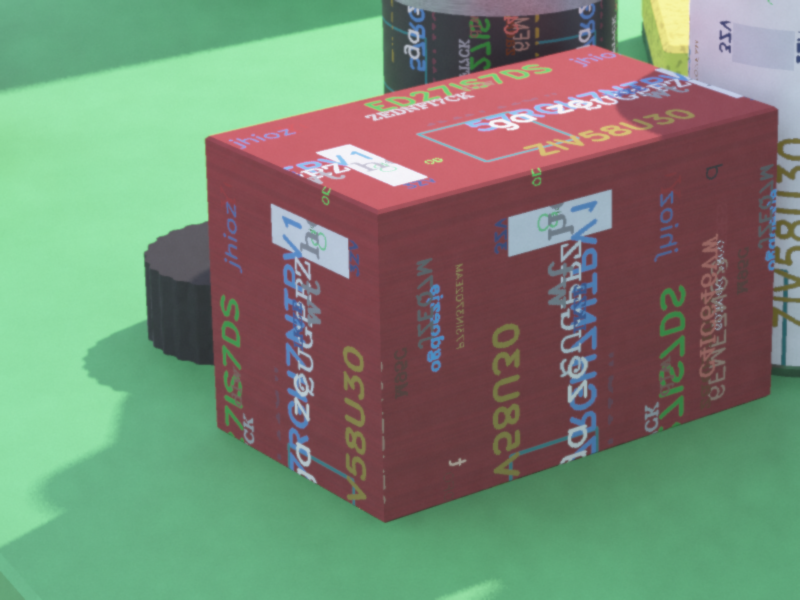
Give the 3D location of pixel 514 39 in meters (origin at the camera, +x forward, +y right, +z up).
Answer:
(0.816, 0.031, 0.070)

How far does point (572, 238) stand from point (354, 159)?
0.184ft

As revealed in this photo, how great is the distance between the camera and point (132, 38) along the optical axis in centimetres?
111.5

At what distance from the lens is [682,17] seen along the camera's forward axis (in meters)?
1.026

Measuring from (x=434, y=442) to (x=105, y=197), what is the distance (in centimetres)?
25.5

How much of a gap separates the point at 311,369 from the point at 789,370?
0.141 meters

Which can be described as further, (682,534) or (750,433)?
(750,433)

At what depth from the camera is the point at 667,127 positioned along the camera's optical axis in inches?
29.42

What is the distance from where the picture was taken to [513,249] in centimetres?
72.2

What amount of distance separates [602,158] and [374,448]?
0.090 metres

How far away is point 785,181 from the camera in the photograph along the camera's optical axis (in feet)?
2.557

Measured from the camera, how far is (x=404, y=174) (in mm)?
717

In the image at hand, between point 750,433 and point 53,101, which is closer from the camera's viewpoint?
point 750,433

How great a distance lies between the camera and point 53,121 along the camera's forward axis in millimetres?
1023

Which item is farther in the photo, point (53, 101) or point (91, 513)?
point (53, 101)

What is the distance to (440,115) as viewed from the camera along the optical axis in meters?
0.760

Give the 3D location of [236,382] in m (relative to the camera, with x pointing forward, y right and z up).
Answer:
(0.763, -0.041, -0.021)
